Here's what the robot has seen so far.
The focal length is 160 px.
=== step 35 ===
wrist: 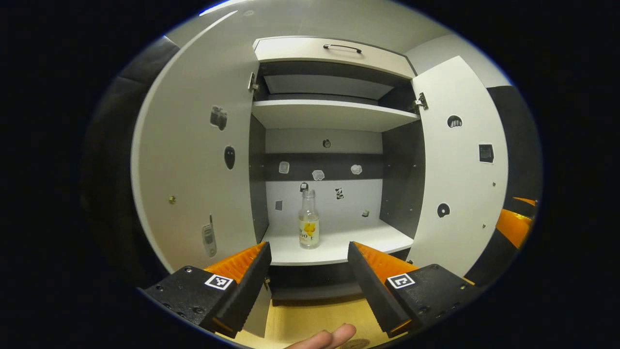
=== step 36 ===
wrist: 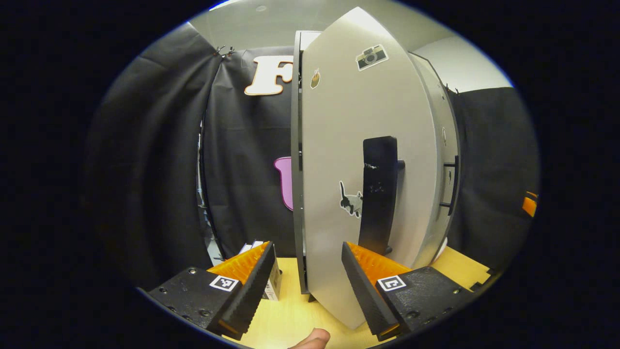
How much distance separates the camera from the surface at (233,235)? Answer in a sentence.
From where the picture was taken, the surface at (233,235) is about 23.5 inches away.
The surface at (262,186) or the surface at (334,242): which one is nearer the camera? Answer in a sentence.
Depth-wise, of the surface at (262,186) and the surface at (334,242), the nearer is the surface at (334,242).
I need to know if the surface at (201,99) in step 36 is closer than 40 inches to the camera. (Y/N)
Y
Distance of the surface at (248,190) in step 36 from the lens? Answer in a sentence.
Seen from the camera, the surface at (248,190) in step 36 lies at a depth of 24.2 inches.
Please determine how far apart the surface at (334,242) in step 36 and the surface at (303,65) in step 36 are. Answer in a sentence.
The straight-line distance between the surface at (334,242) in step 36 and the surface at (303,65) in step 36 is 16.1 inches.
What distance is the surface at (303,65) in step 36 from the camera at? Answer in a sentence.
The image puts the surface at (303,65) in step 36 at a depth of 10.4 inches.
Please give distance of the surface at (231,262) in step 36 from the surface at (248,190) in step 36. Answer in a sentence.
Going straight from the surface at (231,262) in step 36 to the surface at (248,190) in step 36 covers 22.2 inches.
